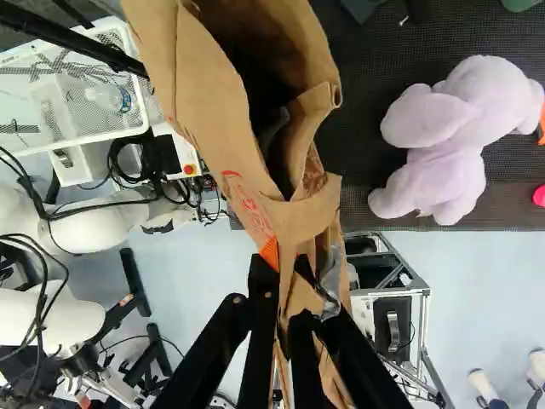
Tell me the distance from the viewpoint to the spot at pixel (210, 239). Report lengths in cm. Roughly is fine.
135 cm
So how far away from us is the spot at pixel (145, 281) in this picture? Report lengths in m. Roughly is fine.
1.57 m
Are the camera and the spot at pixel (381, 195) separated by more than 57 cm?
no
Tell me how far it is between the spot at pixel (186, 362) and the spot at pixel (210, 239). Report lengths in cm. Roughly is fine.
133 cm
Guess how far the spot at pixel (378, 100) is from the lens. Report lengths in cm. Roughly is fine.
43 cm
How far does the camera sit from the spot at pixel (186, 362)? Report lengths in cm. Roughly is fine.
9 cm
